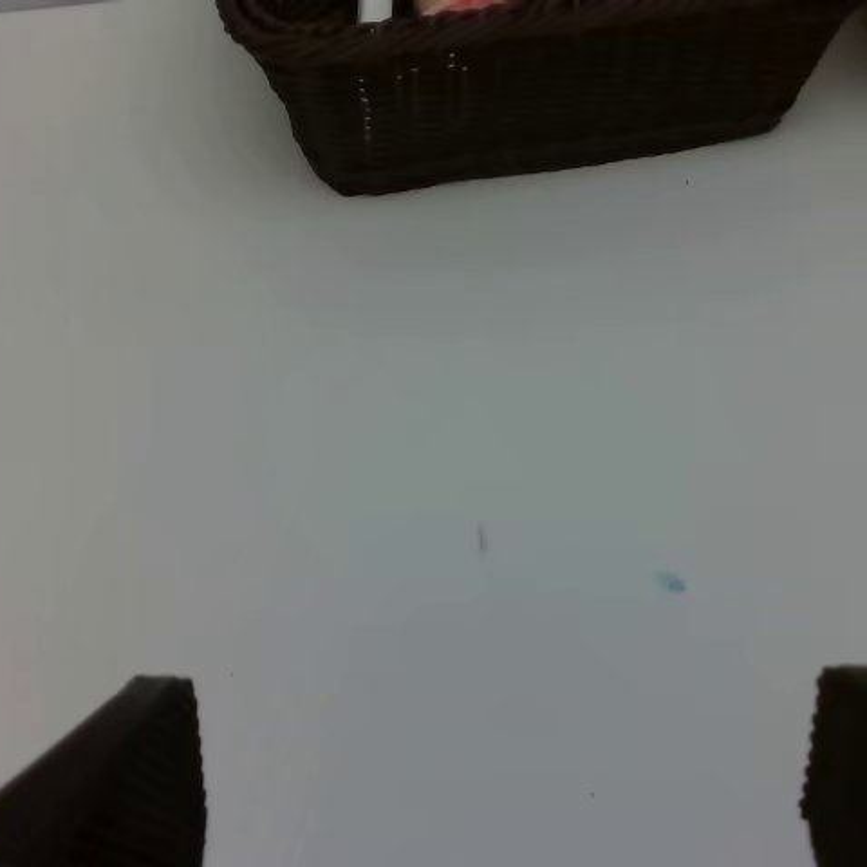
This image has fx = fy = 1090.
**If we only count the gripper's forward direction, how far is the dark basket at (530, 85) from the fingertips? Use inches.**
about 16.1 in

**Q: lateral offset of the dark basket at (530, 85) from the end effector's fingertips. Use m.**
0.024 m right

